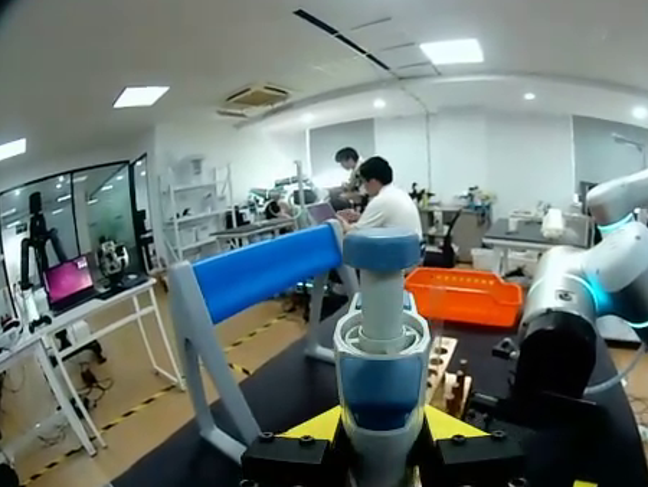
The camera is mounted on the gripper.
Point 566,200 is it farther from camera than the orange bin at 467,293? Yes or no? yes
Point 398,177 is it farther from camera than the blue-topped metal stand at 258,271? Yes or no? yes
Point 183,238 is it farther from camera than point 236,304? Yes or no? yes
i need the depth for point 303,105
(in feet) The range from the camera to point 303,105 is 15ft.
